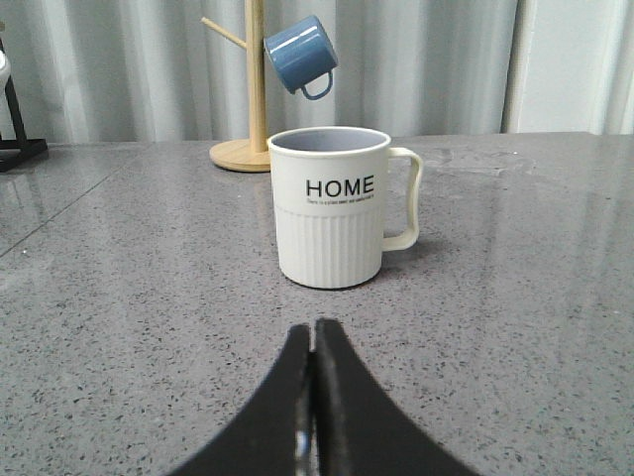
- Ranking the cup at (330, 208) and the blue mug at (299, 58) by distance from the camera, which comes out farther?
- the blue mug
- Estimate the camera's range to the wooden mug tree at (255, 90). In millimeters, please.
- 609 millimeters
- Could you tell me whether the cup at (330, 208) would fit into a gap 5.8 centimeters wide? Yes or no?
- no
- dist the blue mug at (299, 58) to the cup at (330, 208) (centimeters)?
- 32.3 centimeters
